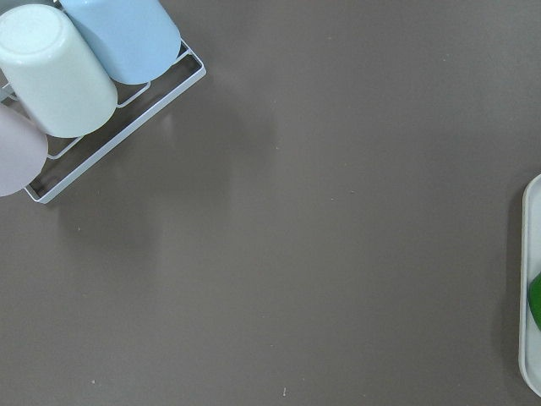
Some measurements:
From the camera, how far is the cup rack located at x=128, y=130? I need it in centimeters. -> 42.0 cm
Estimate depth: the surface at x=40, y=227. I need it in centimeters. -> 41.3 cm
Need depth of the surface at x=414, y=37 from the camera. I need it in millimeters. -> 431 mm
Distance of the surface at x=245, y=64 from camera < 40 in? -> yes
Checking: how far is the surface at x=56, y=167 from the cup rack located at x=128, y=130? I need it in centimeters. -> 8.7 cm
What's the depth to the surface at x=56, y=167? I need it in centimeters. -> 42.1 cm
